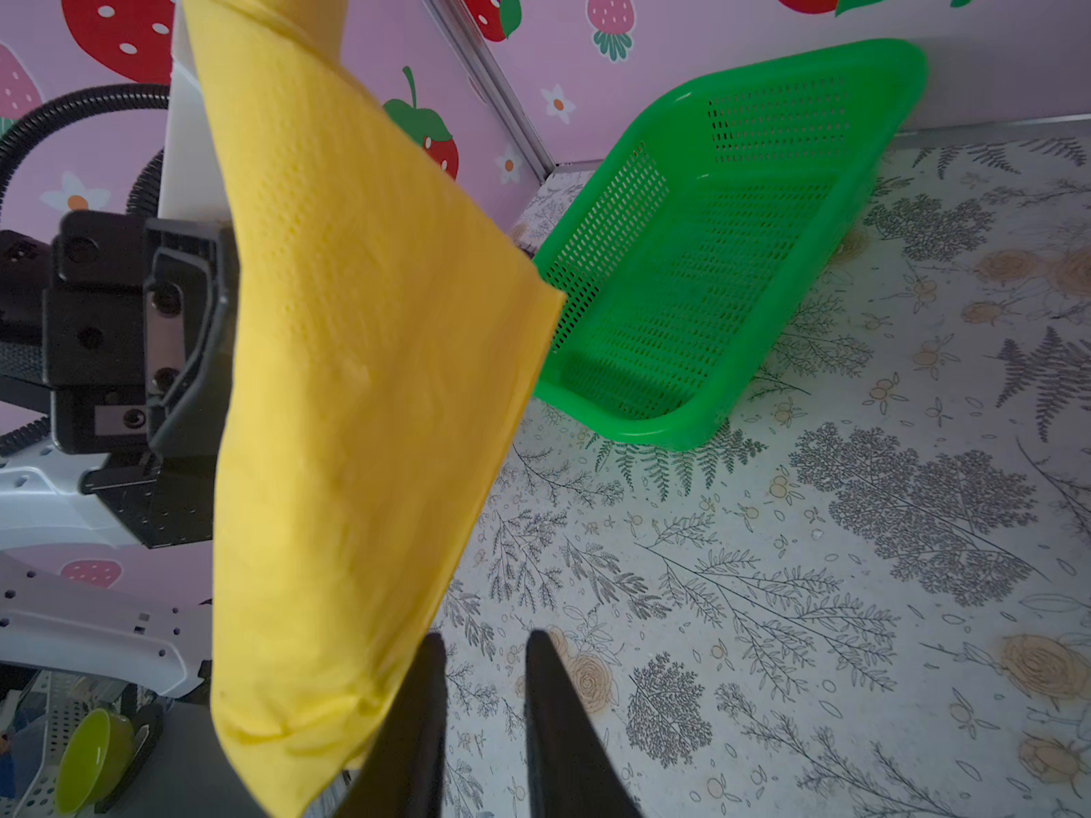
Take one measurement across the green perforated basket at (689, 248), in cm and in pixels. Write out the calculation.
Physical size ≈ 37.5 cm
Opposite edges: (578, 419), (815, 51)
Size in the image = √((815 - 578)² + (419 - 51)²) = 438 px
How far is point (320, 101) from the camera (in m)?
0.072
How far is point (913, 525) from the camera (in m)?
0.286
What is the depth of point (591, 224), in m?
0.522
